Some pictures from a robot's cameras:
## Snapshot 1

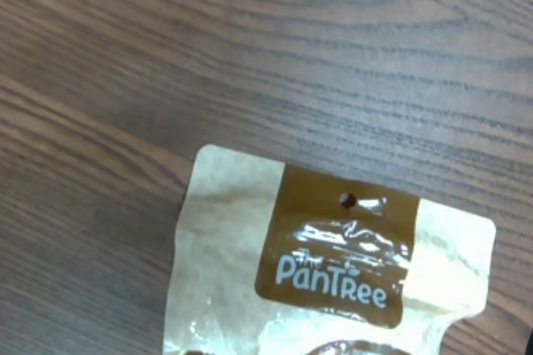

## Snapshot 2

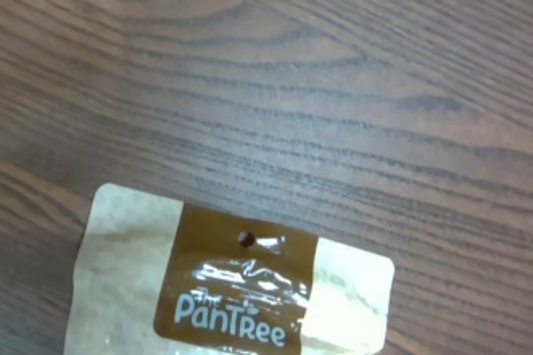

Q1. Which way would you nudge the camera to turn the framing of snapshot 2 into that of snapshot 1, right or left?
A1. left

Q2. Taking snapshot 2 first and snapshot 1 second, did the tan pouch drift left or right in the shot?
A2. right

